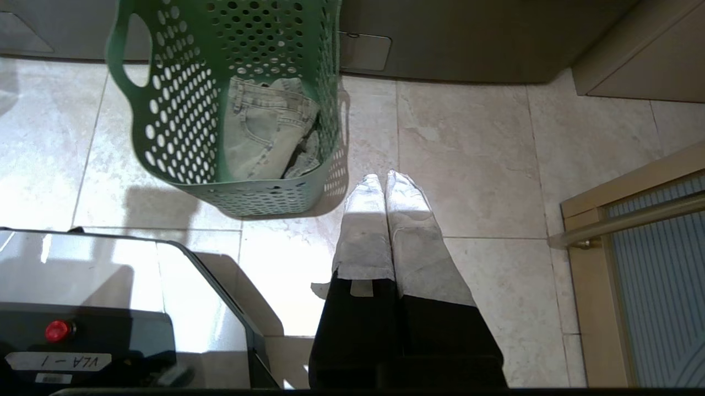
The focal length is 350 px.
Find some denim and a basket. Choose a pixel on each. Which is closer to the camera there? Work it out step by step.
Denim: at (264, 132), depth: about 70.6 cm
Basket: at (182, 121), depth: about 60.3 cm
Comparison: 60.3 < 70.6
Answer: basket
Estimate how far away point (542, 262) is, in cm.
78.3
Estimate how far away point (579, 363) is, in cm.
73.1
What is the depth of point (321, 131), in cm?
74.1
